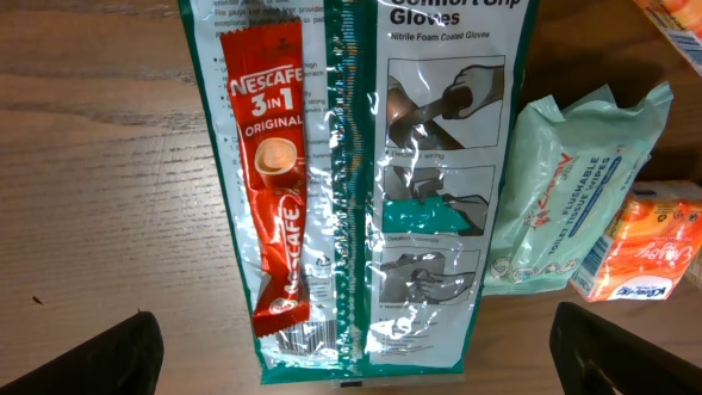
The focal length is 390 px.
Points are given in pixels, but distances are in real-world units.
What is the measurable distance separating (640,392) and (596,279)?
0.188 metres

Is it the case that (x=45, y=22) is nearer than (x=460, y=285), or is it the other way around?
(x=45, y=22)

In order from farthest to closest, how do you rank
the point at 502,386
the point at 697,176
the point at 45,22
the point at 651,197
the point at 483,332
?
the point at 502,386 > the point at 483,332 > the point at 697,176 > the point at 651,197 > the point at 45,22

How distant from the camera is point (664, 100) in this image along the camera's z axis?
0.581 feet

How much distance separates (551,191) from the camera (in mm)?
181

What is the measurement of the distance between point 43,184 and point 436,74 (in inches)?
7.35

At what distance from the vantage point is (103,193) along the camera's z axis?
0.186 metres

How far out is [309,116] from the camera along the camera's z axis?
16.4 cm

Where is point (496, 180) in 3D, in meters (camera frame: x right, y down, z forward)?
(0.068, -0.008, 0.180)

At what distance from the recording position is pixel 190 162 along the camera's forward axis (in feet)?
0.605

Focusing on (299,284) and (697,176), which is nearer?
(299,284)

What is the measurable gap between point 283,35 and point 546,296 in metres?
0.242

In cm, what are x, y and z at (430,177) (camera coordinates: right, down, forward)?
(3.7, -0.9, 17.9)

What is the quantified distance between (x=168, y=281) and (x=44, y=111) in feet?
0.344

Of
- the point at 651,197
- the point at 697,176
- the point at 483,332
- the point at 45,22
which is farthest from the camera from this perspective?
the point at 483,332

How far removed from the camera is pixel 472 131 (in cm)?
16.8

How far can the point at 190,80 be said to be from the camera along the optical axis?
165 millimetres

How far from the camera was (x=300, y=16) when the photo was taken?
14.5cm

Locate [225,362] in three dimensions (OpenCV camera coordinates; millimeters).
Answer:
(-85, 112, 261)

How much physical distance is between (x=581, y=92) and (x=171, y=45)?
190 mm

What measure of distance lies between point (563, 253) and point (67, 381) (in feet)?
0.728

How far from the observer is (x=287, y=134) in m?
0.160
